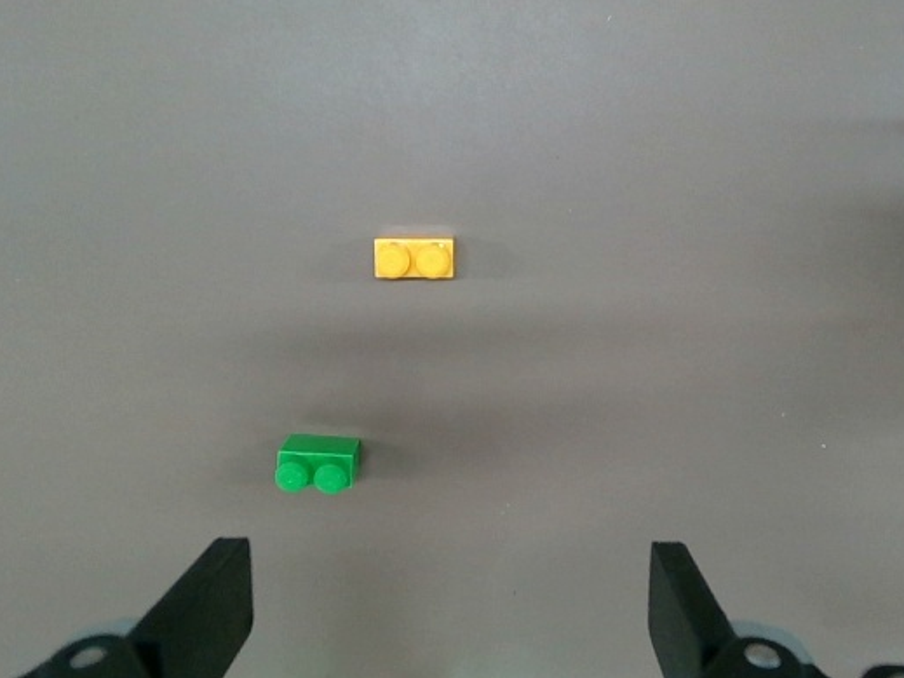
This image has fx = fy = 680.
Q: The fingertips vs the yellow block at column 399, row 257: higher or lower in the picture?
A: Lower.
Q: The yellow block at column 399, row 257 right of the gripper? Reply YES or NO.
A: NO.
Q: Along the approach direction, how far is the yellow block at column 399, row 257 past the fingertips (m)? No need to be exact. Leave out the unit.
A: 0.37
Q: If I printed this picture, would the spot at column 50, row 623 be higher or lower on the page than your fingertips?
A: Lower.
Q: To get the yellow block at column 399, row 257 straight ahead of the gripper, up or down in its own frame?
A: up
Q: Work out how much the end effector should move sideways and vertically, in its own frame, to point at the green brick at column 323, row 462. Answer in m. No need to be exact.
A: 0.14 left, then 0.11 down
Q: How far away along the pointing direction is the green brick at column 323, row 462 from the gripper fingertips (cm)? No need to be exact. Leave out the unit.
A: 39
